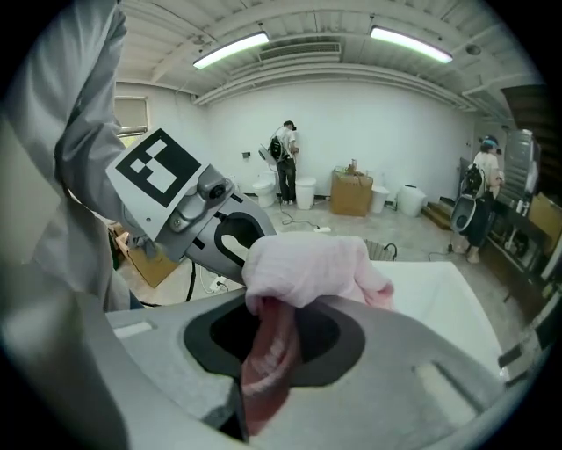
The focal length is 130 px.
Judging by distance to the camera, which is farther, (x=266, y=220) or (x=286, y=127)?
(x=286, y=127)

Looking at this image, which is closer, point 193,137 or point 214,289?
point 214,289

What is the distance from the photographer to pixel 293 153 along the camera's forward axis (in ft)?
7.573

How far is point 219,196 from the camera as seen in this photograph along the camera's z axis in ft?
0.436

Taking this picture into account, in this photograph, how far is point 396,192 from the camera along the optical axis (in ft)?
7.365

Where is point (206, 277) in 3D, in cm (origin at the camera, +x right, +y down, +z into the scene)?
(-68.1, 53.0, 113.6)

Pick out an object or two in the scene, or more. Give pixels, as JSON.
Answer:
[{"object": "cloth", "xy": [307, 268]}]

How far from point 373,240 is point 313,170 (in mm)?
1847

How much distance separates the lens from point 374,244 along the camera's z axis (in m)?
0.812

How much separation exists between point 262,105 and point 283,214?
2.414 m

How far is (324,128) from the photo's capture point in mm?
2210

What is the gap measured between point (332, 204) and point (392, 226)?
3.488ft

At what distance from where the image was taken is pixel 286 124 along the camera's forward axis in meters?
2.136

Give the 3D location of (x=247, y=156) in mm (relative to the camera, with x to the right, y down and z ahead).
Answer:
(-720, -1541, 2915)

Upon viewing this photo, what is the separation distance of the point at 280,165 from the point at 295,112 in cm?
123.0

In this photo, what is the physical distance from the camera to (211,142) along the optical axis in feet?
9.792

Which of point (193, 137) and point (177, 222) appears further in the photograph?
point (193, 137)

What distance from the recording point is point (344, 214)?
6.908ft
